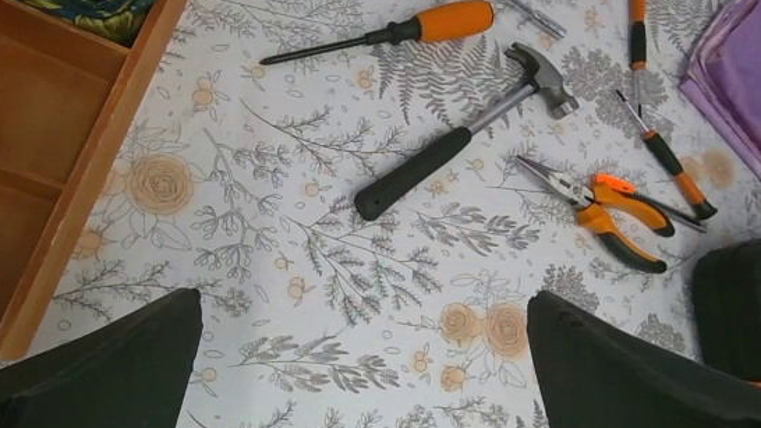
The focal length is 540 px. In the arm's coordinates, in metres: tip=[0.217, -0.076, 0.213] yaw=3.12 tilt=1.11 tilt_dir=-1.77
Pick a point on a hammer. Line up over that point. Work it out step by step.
Hammer: pixel (544, 80)
Where the gripper would land: (259, 326)
Error right in the picture ≈ 0.217 m
Error up in the picture ≈ 0.197 m
Picture right, in the arm's axes = (cos(yaw), sin(yaw)) = (cos(3.12), sin(3.12)) = (-1.000, 0.022)
Picture up, in the arm's axes = (-sin(yaw), cos(yaw)) = (-0.022, -1.000)
Move = error right × picture right + error up × picture up = 0.217 × (-1.000, 0.022) + 0.197 × (-0.022, -1.000) = (-0.221, -0.192) m
Goal = tip + move = (0.217, -0.076) + (-0.221, -0.192) = (-0.004, -0.268) m
Length of the move = √((-0.221)² + (-0.192)²) = 0.293 m
Lined up already (within 0.02 m)? 0.293 ≥ 0.02, so no
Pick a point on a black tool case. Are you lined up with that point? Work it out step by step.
Black tool case: pixel (754, 289)
Where the gripper would land: (259, 326)
Error right in the picture ≈ 0.366 m
Error up in the picture ≈ 0.029 m
Picture right, in the arm's axes = (cos(yaw), sin(yaw)) = (cos(3.12), sin(3.12)) = (-1.000, 0.022)
Picture up, in the arm's axes = (-sin(yaw), cos(yaw)) = (-0.022, -1.000)
Move = error right × picture right + error up × picture up = 0.366 × (-1.000, 0.022) + 0.029 × (-0.022, -1.000) = (-0.367, -0.021) m
Goal = tip + move = (0.217, -0.076) + (-0.367, -0.021) = (-0.150, -0.097) m
Length of the move = √((-0.367)² + (-0.021)²) = 0.368 m
Lined up (within 0.02 m)? 0.368 ≥ 0.02, so no
